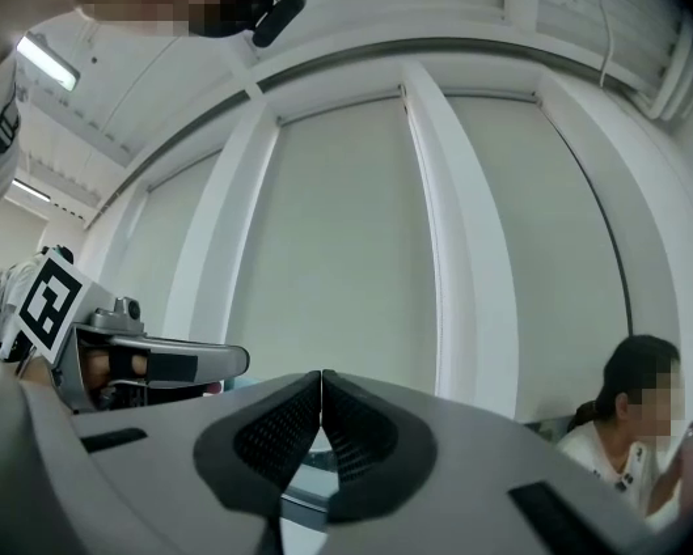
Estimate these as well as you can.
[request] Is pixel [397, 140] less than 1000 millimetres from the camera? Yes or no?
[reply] yes
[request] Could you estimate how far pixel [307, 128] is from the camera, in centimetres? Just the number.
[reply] 92.5
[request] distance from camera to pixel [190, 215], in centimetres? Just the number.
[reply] 97.9
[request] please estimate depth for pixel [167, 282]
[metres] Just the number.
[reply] 0.868
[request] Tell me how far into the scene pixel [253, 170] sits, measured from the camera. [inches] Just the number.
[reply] 32.3
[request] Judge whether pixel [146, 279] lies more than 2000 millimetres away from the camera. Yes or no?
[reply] no
